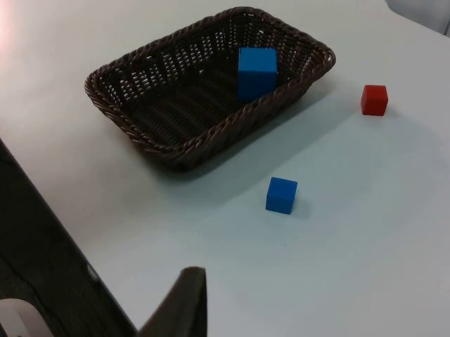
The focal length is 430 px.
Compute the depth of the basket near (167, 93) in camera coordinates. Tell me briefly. Along the camera's viewing axis, the basket near (167, 93) is 609 mm out.
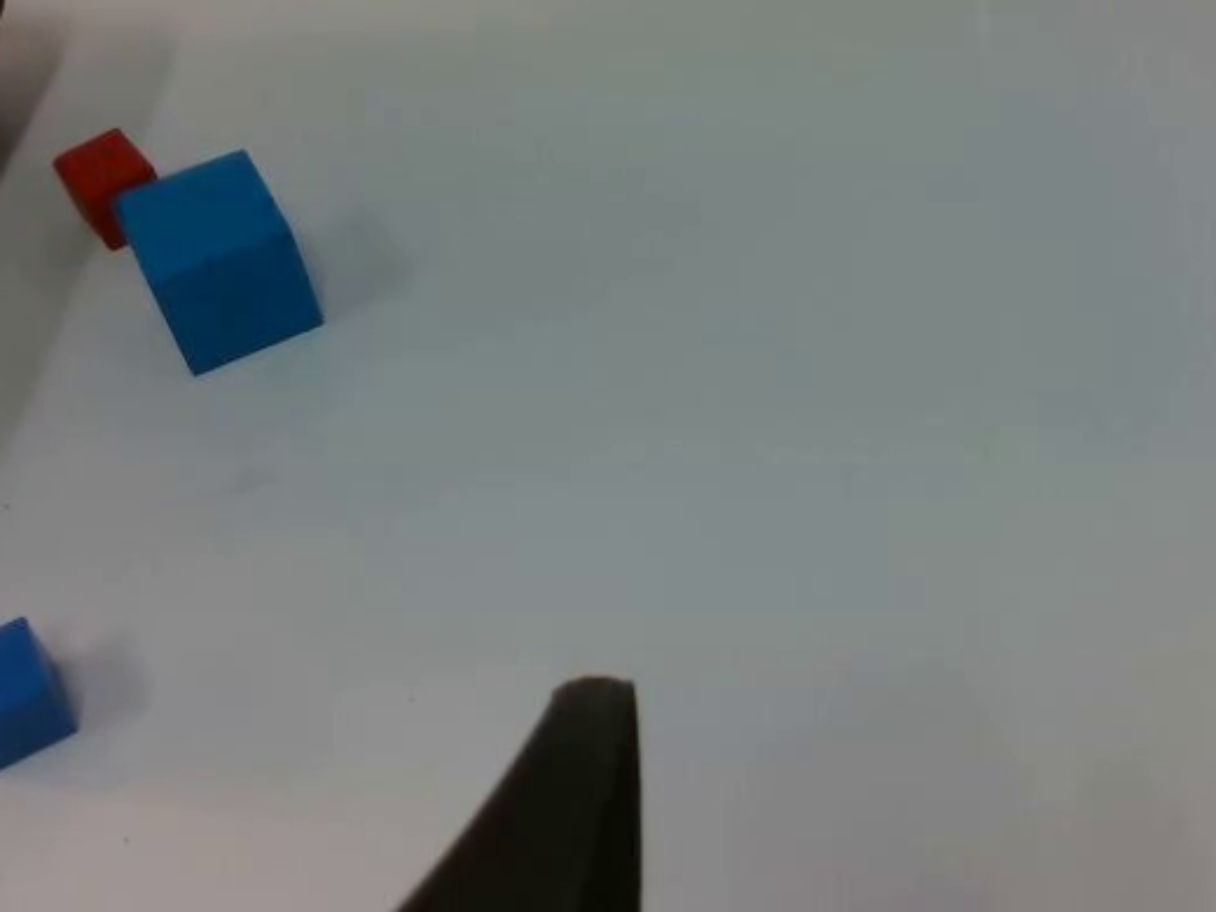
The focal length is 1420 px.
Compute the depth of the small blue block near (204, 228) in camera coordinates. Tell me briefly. Along the camera's viewing axis, the small blue block near (204, 228) is 489 mm out.
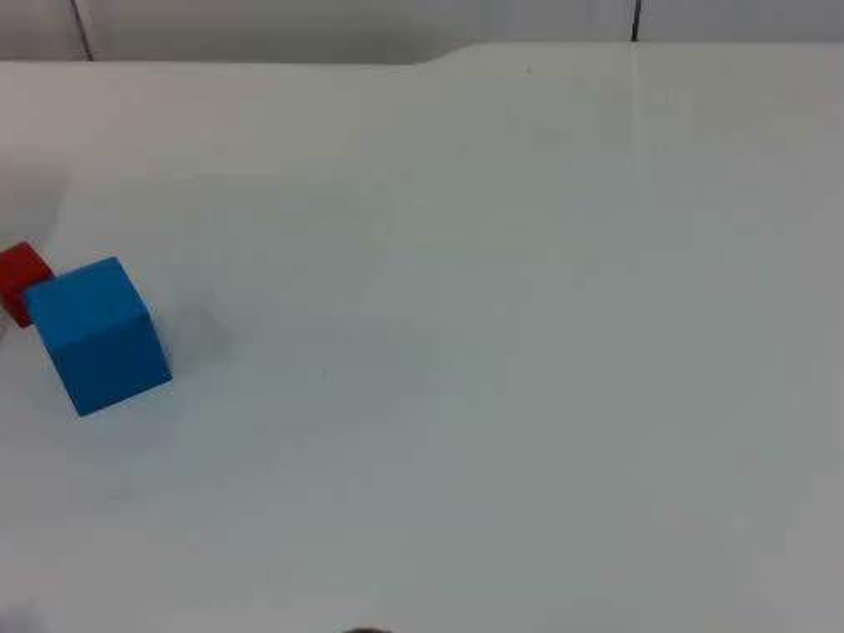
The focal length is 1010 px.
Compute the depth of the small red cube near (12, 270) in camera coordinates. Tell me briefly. Along the camera's viewing axis, the small red cube near (12, 270) is 543 mm out.
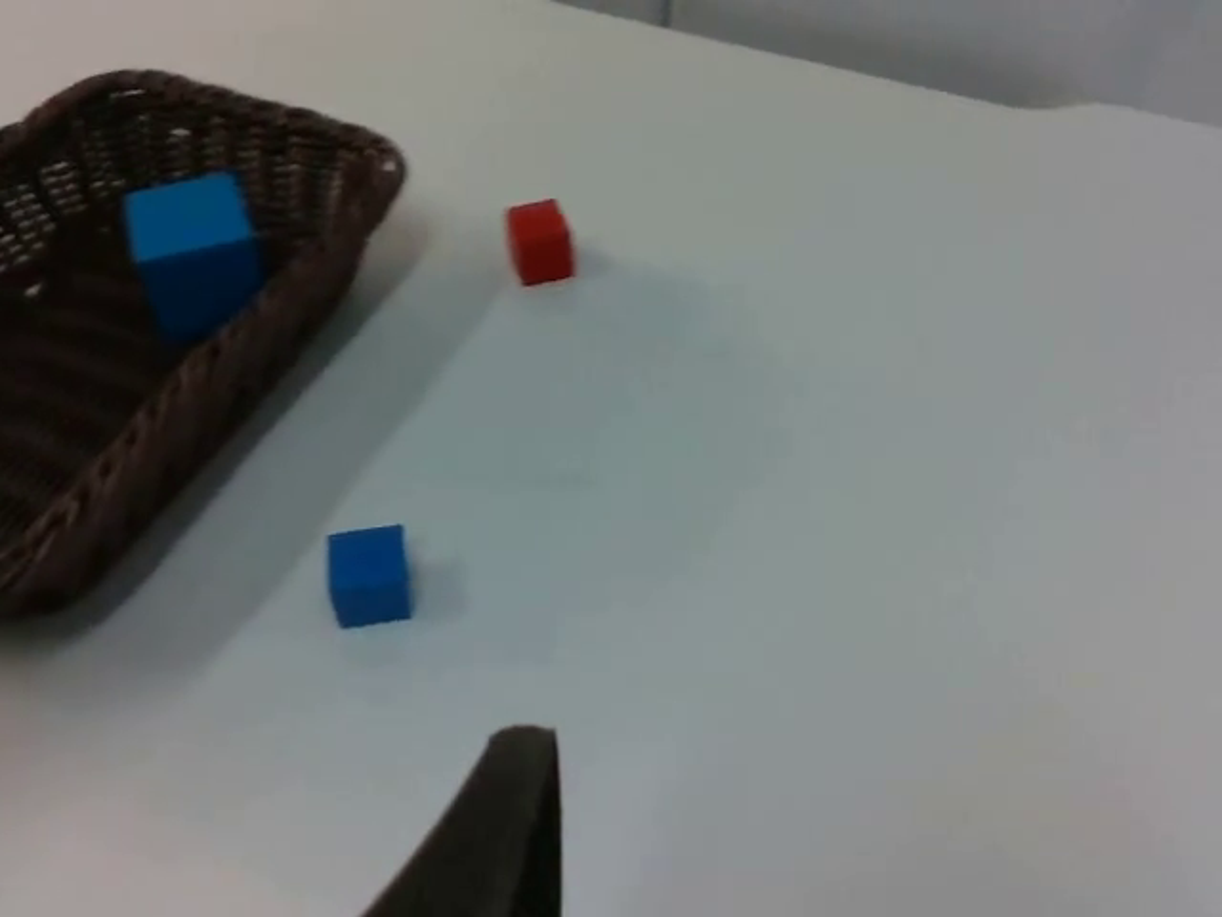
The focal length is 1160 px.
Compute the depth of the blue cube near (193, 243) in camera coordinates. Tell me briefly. Along the camera's viewing axis, the blue cube near (193, 243) is 516 mm out.
